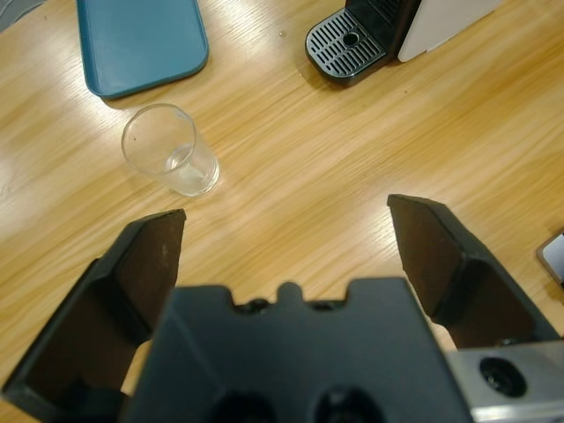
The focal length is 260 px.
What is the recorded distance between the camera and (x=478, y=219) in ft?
0.991

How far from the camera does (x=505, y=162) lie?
0.310 m

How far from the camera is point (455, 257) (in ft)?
0.247

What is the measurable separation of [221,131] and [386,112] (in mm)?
209

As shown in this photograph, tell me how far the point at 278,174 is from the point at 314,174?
44 mm

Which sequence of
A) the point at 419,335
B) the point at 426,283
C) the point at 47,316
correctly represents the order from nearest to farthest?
1. the point at 419,335
2. the point at 426,283
3. the point at 47,316

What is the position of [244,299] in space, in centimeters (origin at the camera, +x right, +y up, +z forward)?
(-5.0, -8.2, 30.3)

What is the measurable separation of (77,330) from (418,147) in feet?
1.158

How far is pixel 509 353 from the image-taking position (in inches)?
1.87

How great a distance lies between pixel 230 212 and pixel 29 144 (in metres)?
0.294

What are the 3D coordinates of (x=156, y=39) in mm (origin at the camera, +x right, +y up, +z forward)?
(-181, 260, 356)

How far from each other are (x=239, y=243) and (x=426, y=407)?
285mm

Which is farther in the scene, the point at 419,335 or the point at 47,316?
the point at 47,316

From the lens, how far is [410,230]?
103 millimetres

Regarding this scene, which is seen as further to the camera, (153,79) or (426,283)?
(153,79)

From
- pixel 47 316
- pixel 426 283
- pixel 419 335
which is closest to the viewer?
pixel 419 335

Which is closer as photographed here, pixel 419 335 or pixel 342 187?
pixel 419 335

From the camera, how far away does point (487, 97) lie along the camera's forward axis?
32.3 cm

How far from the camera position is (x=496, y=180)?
30.7 centimetres

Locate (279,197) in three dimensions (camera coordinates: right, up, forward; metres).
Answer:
(-0.010, 0.037, 0.318)

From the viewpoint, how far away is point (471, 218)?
0.303 m

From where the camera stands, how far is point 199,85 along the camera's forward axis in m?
0.345

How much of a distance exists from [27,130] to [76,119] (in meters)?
0.073
